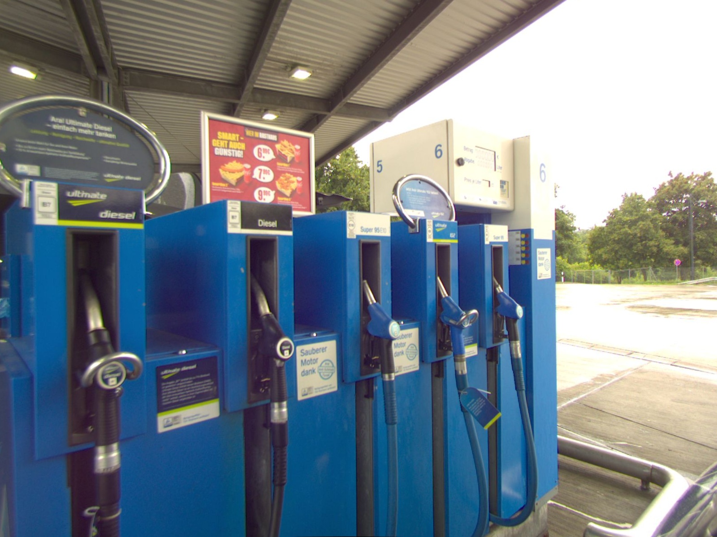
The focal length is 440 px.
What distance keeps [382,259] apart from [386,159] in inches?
24.4

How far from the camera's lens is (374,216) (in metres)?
1.52

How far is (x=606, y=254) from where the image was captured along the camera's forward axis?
52331 mm

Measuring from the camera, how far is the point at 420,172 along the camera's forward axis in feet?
5.92

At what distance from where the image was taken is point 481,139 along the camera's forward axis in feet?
6.88

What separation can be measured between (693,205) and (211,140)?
6328cm

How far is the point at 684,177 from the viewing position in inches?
2016

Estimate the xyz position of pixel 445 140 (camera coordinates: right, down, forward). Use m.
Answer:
(0.39, -0.55, 2.00)

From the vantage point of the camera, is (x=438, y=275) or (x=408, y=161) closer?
(x=408, y=161)

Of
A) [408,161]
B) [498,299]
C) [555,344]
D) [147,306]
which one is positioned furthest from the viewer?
[498,299]

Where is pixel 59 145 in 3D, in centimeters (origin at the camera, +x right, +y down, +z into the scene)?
(-930, -369, 1362)

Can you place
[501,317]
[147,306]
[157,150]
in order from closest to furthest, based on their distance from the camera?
[157,150] < [147,306] < [501,317]

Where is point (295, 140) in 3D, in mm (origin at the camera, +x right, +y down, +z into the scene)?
(-211, -413, 1484)

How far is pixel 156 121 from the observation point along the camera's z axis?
100 cm

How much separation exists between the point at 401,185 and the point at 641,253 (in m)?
58.0

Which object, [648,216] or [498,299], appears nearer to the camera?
[498,299]

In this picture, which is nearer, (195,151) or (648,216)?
(195,151)

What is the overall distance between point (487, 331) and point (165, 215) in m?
9.86

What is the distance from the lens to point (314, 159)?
1605 mm

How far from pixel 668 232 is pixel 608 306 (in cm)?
4375

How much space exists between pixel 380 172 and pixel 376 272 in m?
0.65

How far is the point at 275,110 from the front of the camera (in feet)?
5.12

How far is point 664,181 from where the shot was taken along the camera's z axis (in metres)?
56.2
